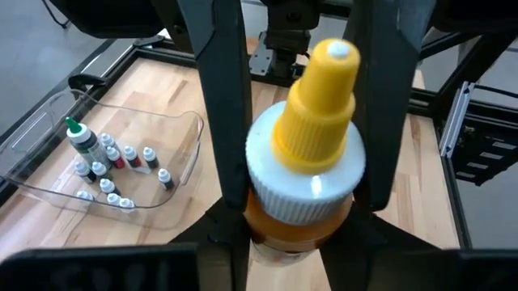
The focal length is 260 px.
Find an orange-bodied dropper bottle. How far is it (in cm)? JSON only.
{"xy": [304, 145], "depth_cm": 4.8}
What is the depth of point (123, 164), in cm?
46.2
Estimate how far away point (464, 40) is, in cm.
45.1
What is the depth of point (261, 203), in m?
0.061
